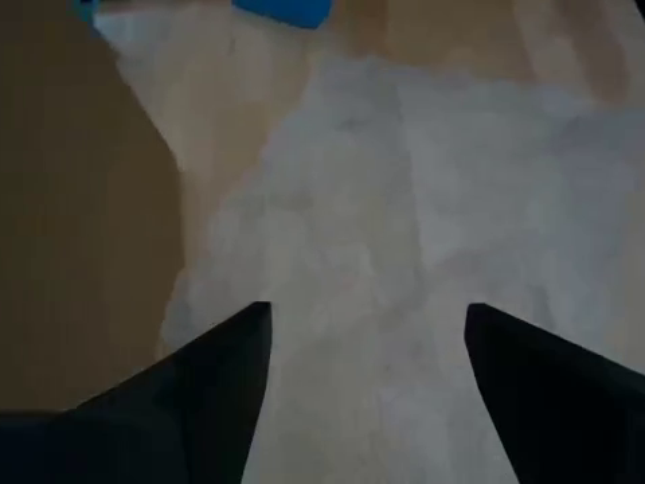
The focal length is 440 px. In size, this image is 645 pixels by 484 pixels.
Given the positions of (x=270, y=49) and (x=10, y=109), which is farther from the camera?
(x=270, y=49)

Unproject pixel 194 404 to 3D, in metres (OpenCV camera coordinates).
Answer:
(-0.018, 0.023, 0.060)

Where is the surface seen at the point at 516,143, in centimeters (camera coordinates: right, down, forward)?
(17.0, -8.6, 37.7)

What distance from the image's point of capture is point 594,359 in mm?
74

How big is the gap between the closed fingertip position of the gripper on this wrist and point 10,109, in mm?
183

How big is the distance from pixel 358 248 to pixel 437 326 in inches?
3.38

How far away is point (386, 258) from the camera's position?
1.125 ft

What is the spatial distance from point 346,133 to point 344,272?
13.6cm

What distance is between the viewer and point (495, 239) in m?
0.340

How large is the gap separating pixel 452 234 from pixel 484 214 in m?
0.033

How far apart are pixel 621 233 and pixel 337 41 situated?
320 mm

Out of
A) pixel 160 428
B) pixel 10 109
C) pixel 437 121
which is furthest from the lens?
pixel 437 121

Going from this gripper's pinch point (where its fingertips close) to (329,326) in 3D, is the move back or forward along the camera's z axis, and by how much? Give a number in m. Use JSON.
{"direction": "forward", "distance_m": 0.215}

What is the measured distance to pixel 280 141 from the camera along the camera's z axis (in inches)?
15.92

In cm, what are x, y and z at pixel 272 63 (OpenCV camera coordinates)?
(-5.2, -18.3, 44.8)

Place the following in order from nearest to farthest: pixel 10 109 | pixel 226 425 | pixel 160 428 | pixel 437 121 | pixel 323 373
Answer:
pixel 160 428 → pixel 226 425 → pixel 10 109 → pixel 323 373 → pixel 437 121

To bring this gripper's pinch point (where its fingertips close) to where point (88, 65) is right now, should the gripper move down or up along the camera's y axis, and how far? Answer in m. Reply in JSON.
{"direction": "up", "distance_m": 0.125}

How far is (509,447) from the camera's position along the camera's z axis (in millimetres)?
86

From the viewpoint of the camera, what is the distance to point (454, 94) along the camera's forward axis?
1.336 feet

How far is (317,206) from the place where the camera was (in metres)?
0.371

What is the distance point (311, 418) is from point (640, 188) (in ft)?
1.037

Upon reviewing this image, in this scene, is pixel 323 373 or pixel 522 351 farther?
pixel 323 373

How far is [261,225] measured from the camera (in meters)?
0.369

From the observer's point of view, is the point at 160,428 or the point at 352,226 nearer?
the point at 160,428

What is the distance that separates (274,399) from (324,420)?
0.124 ft

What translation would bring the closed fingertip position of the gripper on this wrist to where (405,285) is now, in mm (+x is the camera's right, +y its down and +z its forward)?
(52, 13, 223)

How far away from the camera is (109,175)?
0.267 m
